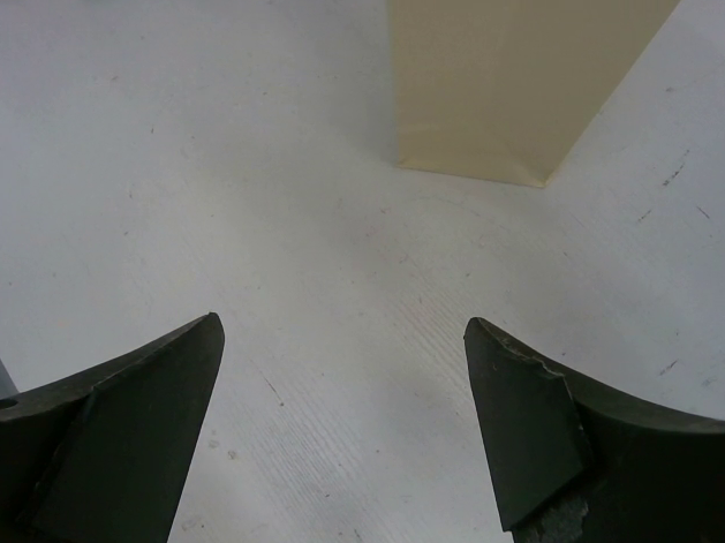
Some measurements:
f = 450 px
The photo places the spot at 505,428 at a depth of 111 mm.
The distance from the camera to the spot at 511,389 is 106 mm.
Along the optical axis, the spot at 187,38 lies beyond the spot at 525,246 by 74 mm.
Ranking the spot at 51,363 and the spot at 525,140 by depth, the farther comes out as the spot at 51,363.
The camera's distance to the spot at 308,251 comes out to 335 mm.
